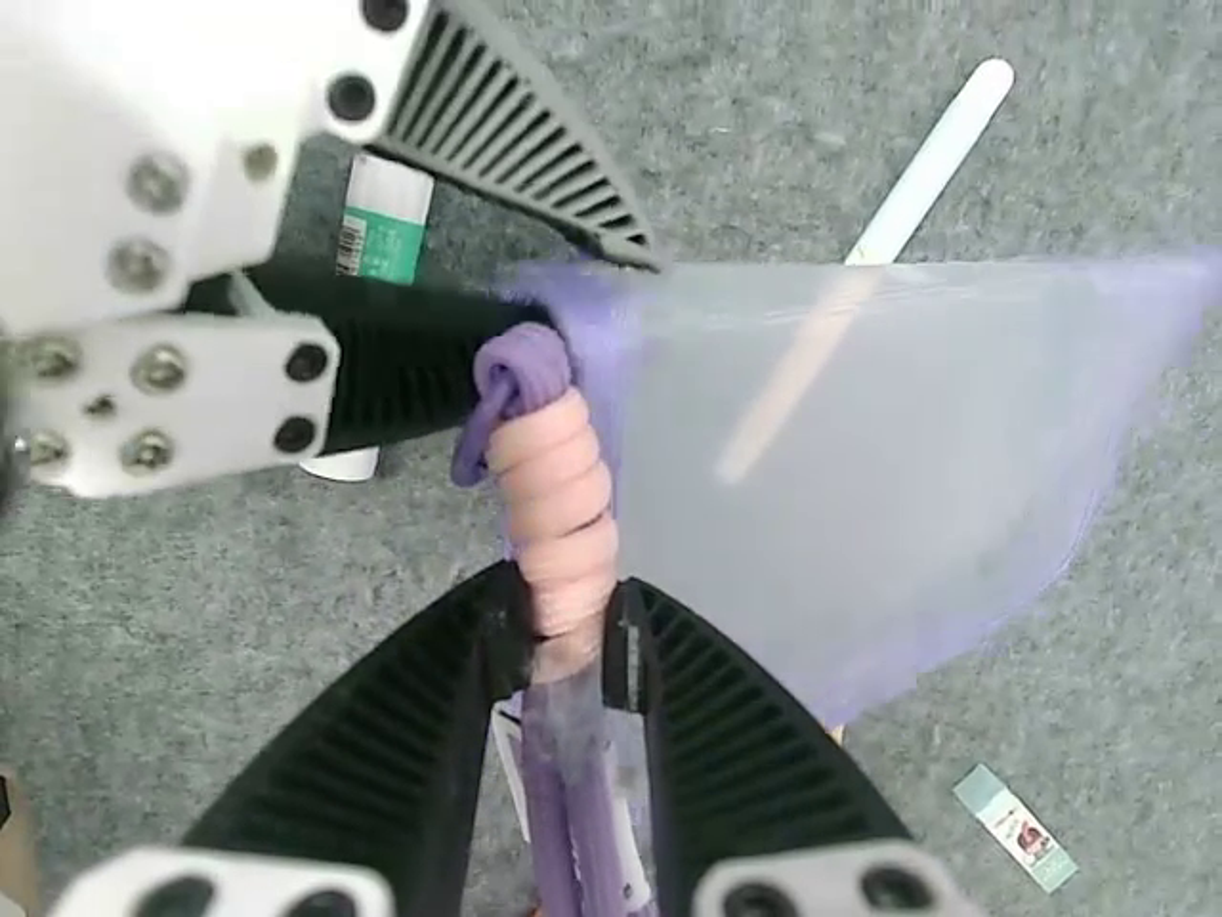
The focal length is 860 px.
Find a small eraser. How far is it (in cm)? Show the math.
Location: (1007, 822)
Edges: (999, 845), (1033, 812)
Size in the image = sqrt((1033 - 999)^2 + (845 - 812)^2) = 47 px
Physical size ≈ 1.8 cm
Depth = focal length * physical size / size in the image = 860 * 1.8 / 47 = 32.9 cm
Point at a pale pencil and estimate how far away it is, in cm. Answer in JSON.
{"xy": [927, 153], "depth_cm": 24.1}
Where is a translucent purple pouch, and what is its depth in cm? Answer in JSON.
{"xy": [860, 476], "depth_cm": 25.9}
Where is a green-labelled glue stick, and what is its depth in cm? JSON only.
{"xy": [388, 209], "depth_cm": 20.6}
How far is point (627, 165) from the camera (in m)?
0.23
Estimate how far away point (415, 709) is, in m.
0.09
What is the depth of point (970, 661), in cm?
30.6
